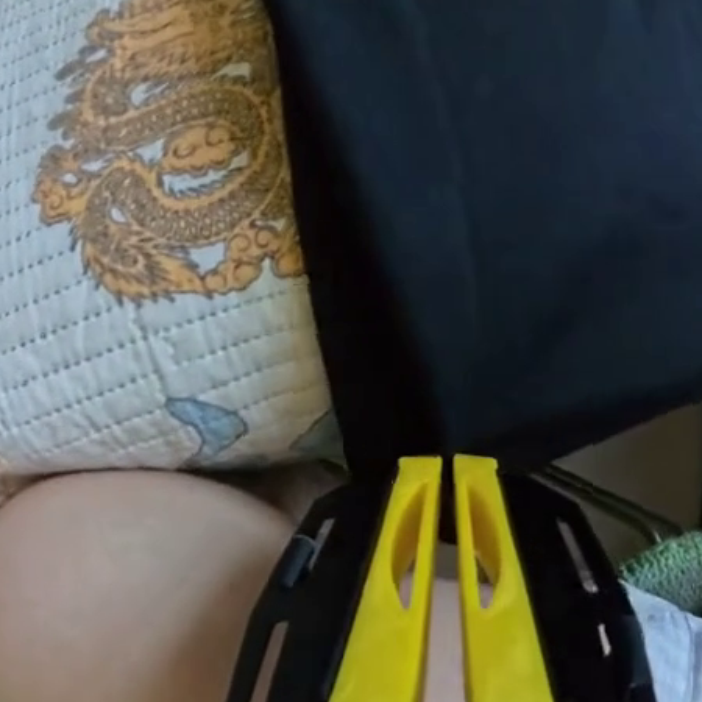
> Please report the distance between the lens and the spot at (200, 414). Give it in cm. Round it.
The depth is 22 centimeters.
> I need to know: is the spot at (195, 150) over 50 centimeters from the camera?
Nope
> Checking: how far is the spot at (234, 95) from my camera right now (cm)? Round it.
It's roughly 21 centimeters from the lens.
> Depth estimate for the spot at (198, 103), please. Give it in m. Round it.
Roughly 0.21 meters.
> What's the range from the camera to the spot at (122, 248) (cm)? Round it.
It's 20 centimeters away.
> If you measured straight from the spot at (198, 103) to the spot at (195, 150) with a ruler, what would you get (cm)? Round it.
Around 3 centimeters, point to point.
